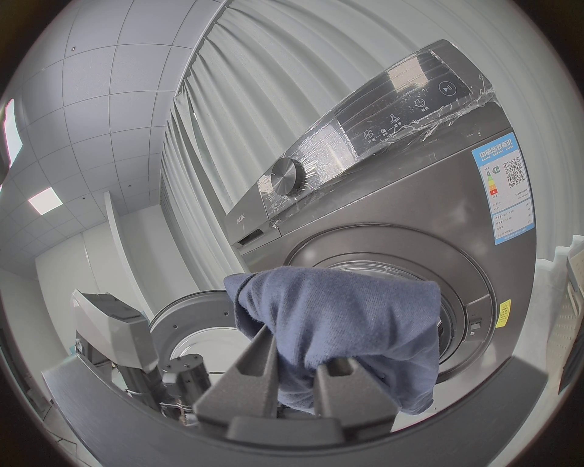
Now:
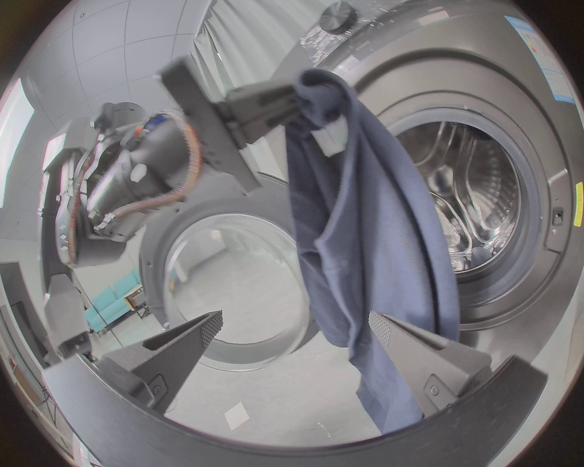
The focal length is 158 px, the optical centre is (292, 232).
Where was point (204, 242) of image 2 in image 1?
[199, 348]
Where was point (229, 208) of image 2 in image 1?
[214, 324]
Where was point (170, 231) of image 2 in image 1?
[170, 340]
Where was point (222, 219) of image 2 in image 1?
[211, 332]
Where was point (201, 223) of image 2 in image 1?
[195, 334]
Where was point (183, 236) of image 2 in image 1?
[182, 344]
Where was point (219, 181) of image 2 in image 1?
[204, 305]
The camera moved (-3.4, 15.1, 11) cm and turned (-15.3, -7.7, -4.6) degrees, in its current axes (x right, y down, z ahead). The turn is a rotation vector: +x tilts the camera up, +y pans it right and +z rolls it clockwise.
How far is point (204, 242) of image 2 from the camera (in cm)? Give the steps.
Match in image 1: (199, 348)
Lens distortion: too large to triangulate
Estimated depth ≈ 26.3 cm
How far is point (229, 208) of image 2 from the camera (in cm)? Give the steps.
Match in image 1: (214, 324)
Lens distortion: too large to triangulate
Estimated depth ≈ 26.9 cm
